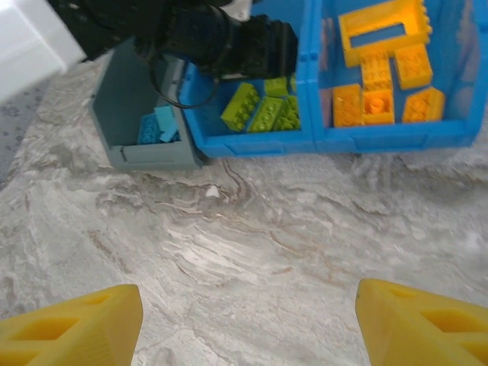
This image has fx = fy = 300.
finger alignment to the orange lego seen at (414, 70):
Right: 20 cm / up: 4 cm.
the blue lego seen at (149, 131) left/right of gripper:
Left.
jaw tips to the blue lego seen at (149, 131) forward along the tool axis:
41 cm.
fingertip-to-bright blue bin seen at (458, 46) displacement:
Right: 21 cm / up: 7 cm / forward: 26 cm.
